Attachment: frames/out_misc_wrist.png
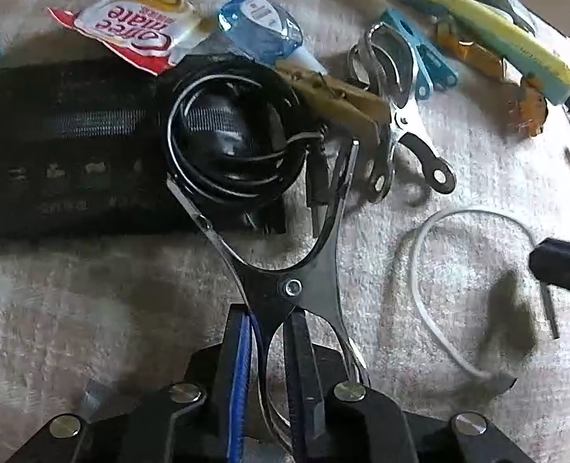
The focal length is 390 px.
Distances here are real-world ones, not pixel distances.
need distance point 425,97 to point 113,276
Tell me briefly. roughly 0.178 meters
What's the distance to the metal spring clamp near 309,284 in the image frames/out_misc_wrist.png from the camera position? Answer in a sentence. That's 0.128 meters.
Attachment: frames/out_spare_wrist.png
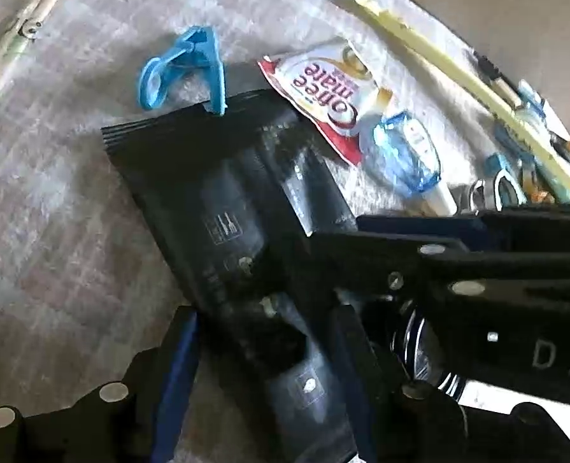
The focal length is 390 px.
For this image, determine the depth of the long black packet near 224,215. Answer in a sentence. That's 0.125 meters.
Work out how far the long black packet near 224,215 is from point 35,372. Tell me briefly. approx 0.081 meters
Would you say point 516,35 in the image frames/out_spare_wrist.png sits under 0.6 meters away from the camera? yep
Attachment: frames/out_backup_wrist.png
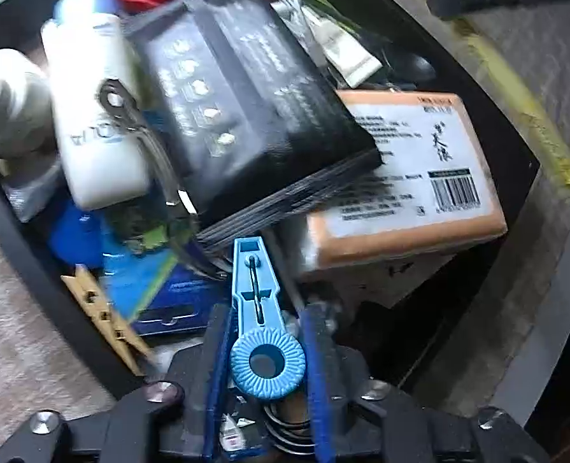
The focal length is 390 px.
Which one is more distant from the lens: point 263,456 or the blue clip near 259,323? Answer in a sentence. Point 263,456 is deeper.
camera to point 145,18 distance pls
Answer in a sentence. That's 0.182 meters.
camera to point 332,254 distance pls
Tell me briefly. 0.150 meters.
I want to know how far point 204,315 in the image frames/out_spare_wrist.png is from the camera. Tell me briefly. About 0.117 meters.
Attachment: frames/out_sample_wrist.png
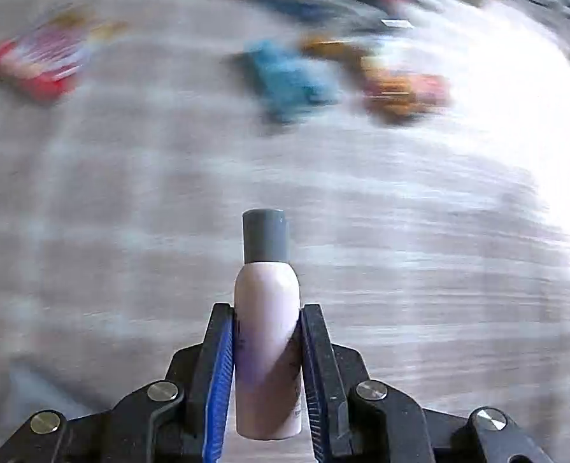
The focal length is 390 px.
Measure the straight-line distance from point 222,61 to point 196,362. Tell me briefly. About 0.144 meters, straight-line.
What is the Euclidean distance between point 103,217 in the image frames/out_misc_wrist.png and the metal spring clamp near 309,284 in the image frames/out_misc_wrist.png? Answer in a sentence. It comes to 0.082 meters.
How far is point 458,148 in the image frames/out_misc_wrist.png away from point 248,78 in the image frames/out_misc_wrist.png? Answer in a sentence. I'd say 0.126 meters.
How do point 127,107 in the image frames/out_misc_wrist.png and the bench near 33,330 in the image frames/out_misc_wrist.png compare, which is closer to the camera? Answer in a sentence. It looks like the bench near 33,330 in the image frames/out_misc_wrist.png is nearer.
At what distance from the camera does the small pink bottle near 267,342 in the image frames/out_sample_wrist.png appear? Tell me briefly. 0.104 meters, roughly.
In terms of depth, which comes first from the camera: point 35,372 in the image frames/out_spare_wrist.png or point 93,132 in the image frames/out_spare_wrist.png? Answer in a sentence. The nearer one is point 35,372 in the image frames/out_spare_wrist.png.
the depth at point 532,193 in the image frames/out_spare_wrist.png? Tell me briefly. Somewhere near 0.227 meters.
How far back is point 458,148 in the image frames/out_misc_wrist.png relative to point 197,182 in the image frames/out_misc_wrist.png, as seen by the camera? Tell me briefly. Roughly 0.061 meters farther from the camera.
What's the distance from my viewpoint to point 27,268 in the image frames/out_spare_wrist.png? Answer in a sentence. That's 0.106 meters.
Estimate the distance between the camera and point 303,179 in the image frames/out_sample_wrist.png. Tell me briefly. 0.170 meters, roughly.
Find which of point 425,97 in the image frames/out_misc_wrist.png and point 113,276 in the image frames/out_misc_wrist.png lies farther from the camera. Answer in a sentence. Point 425,97 in the image frames/out_misc_wrist.png is further.
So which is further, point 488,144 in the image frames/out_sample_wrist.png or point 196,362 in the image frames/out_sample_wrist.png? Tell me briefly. Probably point 488,144 in the image frames/out_sample_wrist.png.
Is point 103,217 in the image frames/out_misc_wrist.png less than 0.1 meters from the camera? nope
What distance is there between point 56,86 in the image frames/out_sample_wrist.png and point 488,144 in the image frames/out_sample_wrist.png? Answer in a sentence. They're about 0.237 meters apart.
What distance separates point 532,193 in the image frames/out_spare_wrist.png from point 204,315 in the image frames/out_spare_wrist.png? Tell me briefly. ~0.227 meters
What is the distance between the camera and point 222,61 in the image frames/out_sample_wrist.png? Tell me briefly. Close to 0.177 meters.
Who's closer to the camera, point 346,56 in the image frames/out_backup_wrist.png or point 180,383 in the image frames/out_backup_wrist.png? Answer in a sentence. The closer one is point 180,383 in the image frames/out_backup_wrist.png.
